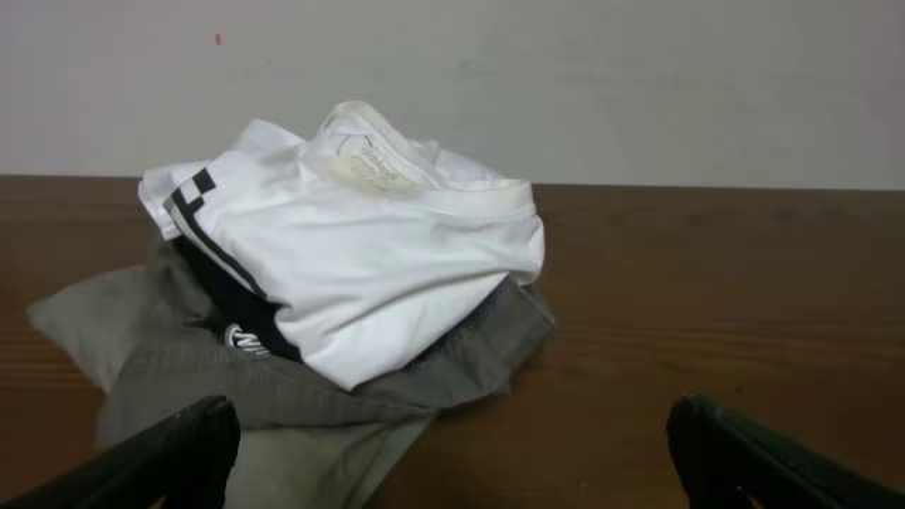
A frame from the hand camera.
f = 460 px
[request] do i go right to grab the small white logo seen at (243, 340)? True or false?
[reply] False
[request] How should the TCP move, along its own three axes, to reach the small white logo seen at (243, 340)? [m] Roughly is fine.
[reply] Left 0.11 metres, down 0.08 metres, forward 0.13 metres
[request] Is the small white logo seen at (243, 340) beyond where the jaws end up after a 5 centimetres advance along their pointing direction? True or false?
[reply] True
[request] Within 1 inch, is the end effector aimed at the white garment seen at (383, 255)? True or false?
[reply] False
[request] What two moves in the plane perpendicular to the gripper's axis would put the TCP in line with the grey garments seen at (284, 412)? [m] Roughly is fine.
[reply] Left 0.09 metres, down 0.10 metres
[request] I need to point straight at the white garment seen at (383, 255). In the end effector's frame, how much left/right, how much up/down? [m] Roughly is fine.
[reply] Left 0.04 metres, down 0.04 metres
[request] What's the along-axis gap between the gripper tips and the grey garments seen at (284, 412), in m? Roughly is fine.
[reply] 0.10 metres
